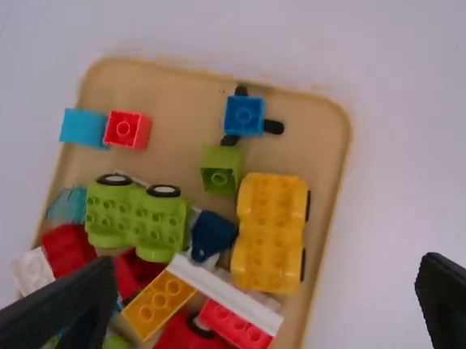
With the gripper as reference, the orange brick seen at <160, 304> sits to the left.
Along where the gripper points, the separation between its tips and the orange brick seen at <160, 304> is 11.2 cm.
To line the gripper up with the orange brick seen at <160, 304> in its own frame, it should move 9.0 cm to the left and 15.5 cm down.
